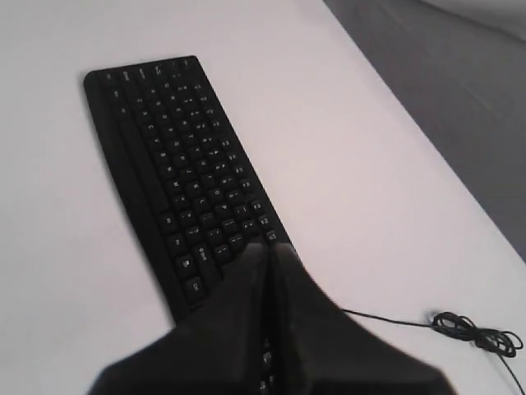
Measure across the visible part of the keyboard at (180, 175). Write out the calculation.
Actual size ≈ 14.9 cm
Endpoints: (122, 202), (242, 148)
Size in the image = √((242 - 122)² + (202 - 148)²) = 132 px
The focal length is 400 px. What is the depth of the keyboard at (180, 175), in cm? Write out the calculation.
Depth = focal length · actual size / size in the image = 400 · 14.9 / 132 = 45.2 cm
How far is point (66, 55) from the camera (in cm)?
48.6
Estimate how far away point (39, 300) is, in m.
0.362
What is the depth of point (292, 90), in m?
0.583
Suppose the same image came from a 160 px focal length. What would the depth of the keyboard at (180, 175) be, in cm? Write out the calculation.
Depth = focal length · actual size / size in the image = 160 · 14.9 / 132 = 18.1 cm
